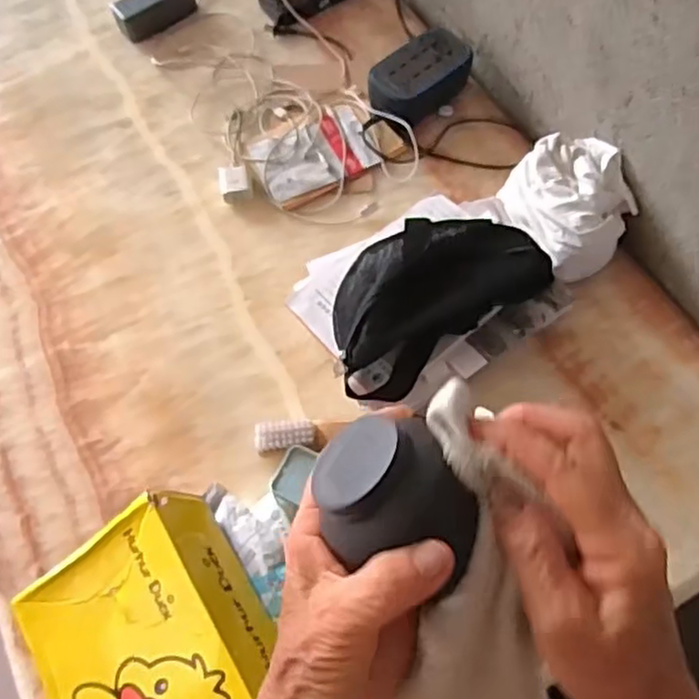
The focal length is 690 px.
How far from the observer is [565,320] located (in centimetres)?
85.9

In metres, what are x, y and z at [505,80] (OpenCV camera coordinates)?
(0.229, -0.393, 1.003)

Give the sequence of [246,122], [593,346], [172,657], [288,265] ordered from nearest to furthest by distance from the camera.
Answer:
[172,657] → [593,346] → [288,265] → [246,122]

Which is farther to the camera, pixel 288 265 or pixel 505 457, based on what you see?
pixel 288 265

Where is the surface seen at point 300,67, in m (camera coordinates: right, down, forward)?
(-0.076, -0.439, 1.069)

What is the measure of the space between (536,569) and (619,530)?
0.03 meters

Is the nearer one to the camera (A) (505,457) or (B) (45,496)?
(A) (505,457)

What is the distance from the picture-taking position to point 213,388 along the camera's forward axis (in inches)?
33.35

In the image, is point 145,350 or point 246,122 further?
point 246,122

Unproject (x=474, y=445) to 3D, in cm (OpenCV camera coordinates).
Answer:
(4.9, 3.8, 27.0)

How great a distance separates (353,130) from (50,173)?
0.46 metres

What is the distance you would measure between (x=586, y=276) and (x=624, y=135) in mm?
174

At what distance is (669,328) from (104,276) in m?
0.73

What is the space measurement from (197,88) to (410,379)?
59.2cm

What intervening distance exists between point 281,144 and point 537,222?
392 millimetres

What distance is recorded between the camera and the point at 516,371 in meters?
0.80

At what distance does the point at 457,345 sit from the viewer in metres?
0.80

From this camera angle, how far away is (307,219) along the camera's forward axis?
95.8 cm

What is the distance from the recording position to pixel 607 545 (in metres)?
0.25

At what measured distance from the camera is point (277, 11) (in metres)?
1.12

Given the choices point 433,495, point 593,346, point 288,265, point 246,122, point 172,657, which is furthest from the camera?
point 246,122

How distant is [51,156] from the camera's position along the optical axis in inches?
40.95

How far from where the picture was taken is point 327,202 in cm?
96.4
